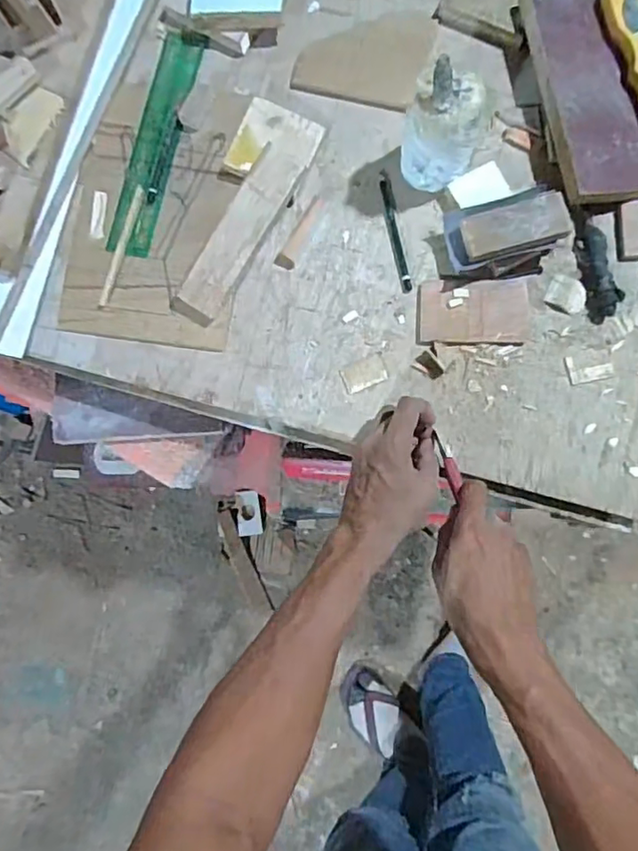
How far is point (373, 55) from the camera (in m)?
0.591
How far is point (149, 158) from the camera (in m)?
0.600
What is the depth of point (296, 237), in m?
0.568
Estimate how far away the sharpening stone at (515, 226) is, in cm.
52.6
